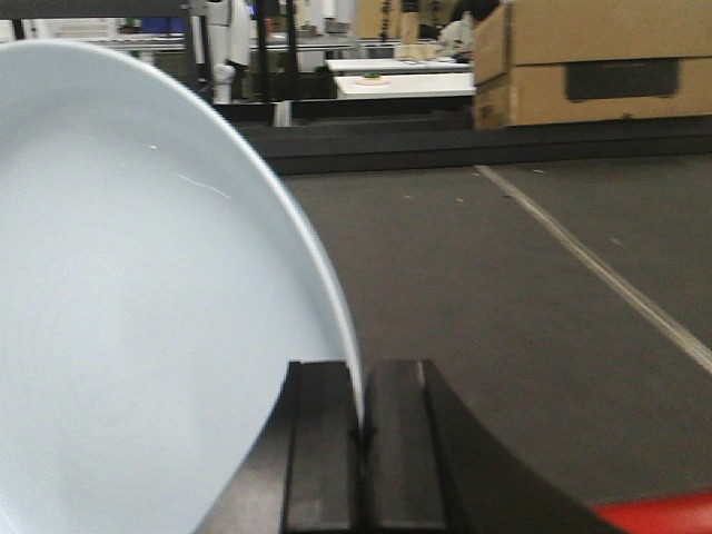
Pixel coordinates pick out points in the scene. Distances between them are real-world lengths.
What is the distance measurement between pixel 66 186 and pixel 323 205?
88.7cm

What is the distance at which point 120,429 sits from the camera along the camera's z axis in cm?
16.2

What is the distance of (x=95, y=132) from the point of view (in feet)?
0.511

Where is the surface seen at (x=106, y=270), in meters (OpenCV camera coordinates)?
(-0.074, 0.007, 0.165)

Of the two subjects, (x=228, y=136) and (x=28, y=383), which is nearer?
(x=228, y=136)

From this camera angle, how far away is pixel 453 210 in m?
1.000

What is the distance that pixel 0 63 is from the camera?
0.477ft

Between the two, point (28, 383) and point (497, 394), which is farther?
point (497, 394)

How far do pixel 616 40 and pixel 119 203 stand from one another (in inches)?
47.80

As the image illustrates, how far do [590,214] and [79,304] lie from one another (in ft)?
3.075

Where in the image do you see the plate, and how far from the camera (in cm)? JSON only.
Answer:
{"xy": [135, 279], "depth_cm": 16.2}

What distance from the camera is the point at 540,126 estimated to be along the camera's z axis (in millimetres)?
1202

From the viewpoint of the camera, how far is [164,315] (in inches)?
6.26

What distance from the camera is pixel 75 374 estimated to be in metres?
0.167

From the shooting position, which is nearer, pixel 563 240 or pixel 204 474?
pixel 204 474

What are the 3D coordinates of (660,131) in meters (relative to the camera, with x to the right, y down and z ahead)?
(0.668, -0.256, 1.216)

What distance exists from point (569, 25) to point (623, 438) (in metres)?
0.898

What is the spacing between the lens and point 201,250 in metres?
0.156
